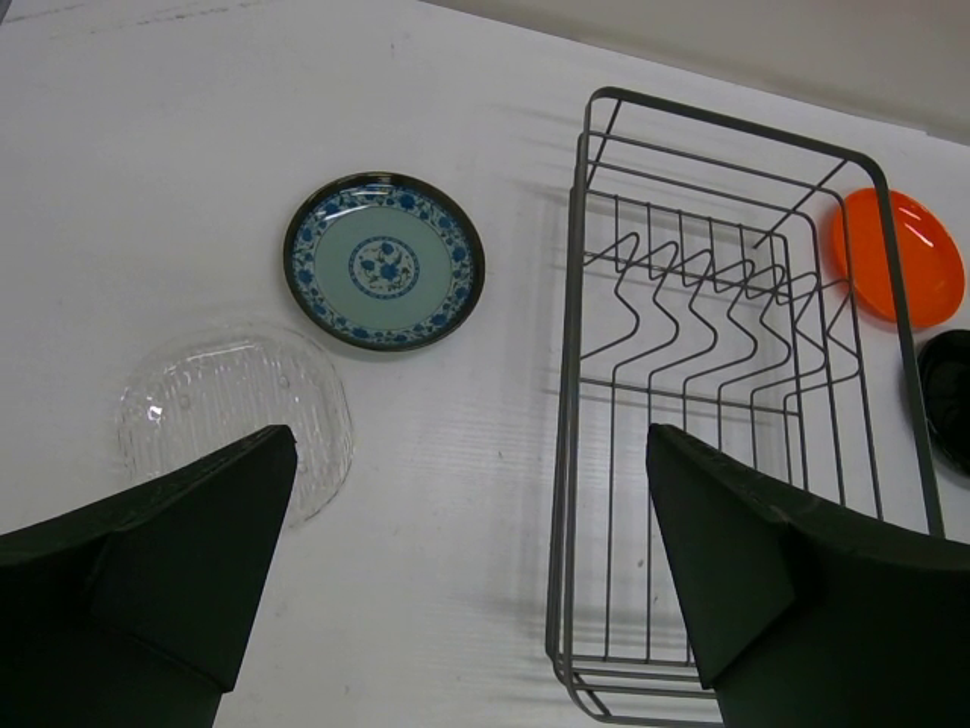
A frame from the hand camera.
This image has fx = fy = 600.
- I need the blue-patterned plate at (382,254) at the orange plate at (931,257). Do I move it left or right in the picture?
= right
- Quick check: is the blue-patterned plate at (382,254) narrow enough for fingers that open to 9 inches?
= Yes
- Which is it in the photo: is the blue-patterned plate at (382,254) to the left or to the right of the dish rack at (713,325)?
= left
